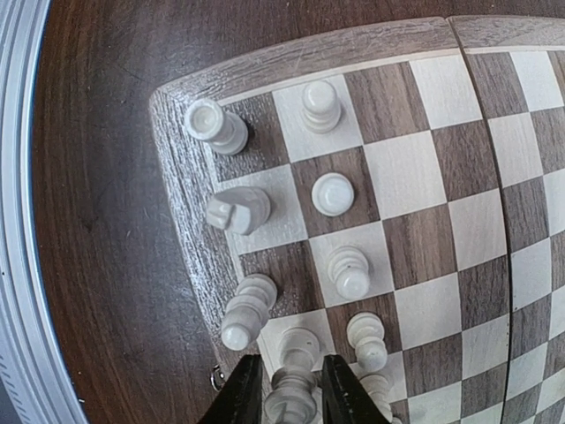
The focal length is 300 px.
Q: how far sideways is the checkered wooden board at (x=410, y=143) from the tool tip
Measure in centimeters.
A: 4.8 cm to the right.
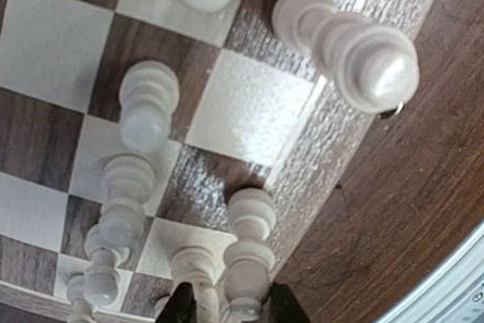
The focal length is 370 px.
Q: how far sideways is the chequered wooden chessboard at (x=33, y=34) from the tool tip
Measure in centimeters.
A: 5.4 cm to the left.
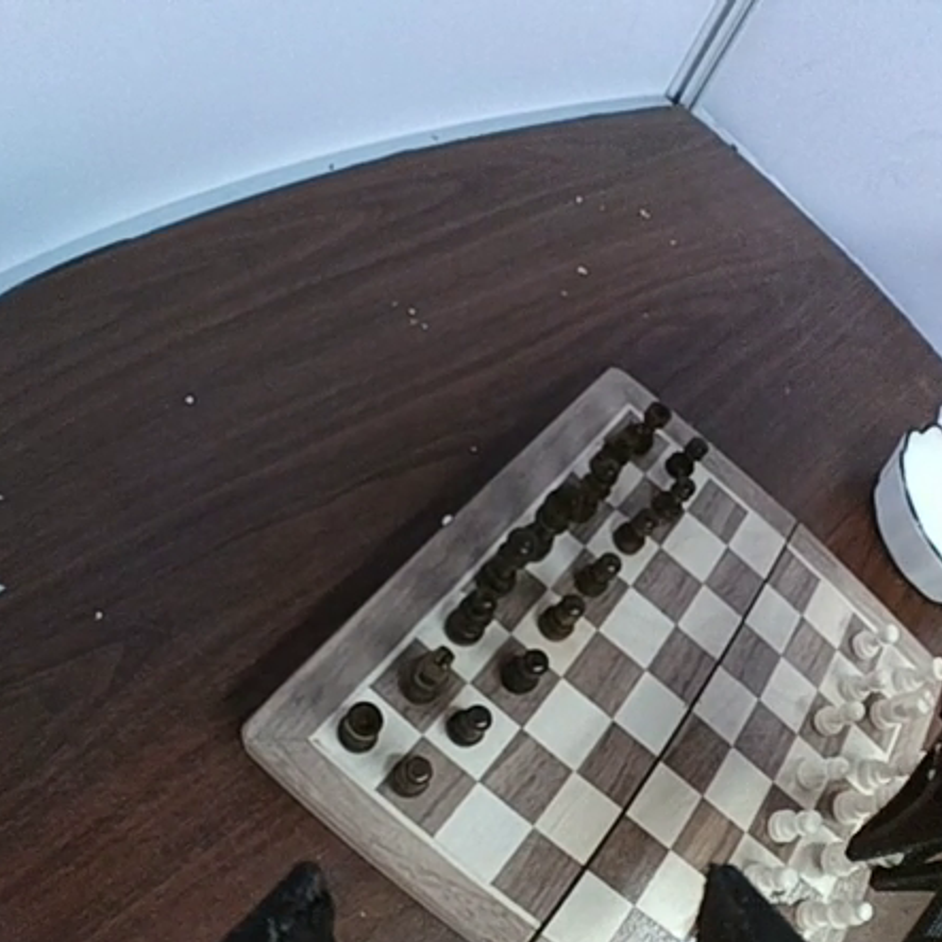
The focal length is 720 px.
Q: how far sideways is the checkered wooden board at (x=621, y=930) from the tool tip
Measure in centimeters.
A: 4.5 cm to the right.
